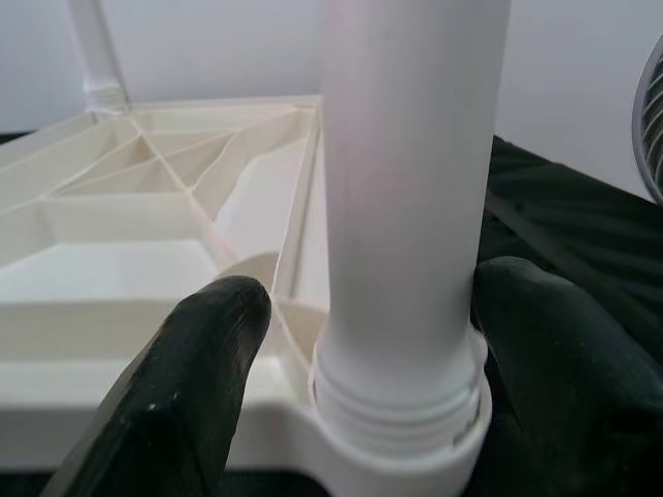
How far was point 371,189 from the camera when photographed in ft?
0.256

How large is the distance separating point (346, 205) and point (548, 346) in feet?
0.138

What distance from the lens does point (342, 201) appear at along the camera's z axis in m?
0.081

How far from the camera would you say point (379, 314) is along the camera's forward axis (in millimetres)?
89

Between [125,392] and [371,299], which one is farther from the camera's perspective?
[371,299]

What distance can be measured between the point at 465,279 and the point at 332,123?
0.139ft

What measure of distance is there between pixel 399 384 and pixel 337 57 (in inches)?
2.73

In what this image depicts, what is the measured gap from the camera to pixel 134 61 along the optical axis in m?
0.491

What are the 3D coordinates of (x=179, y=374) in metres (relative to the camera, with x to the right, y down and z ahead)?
(-0.022, 0.019, 0.061)

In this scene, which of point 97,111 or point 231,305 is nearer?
point 231,305

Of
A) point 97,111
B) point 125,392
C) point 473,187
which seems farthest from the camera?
point 97,111

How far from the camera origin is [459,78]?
70 mm

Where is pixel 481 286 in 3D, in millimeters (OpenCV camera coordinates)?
(31, 9, 87)

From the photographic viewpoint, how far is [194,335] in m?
0.069

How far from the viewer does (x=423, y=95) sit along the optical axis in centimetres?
7.1

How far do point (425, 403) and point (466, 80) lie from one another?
0.222ft

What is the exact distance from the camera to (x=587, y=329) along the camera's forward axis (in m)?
0.066

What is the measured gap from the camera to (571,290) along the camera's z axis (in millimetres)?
75

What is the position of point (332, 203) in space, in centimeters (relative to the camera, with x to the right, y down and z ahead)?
(0.0, -0.8, 8.4)

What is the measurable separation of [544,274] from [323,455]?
0.068m

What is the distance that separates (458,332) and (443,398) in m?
0.015

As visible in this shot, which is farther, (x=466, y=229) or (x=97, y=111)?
(x=97, y=111)

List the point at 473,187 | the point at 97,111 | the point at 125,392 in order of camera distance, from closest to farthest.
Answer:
the point at 125,392 → the point at 473,187 → the point at 97,111
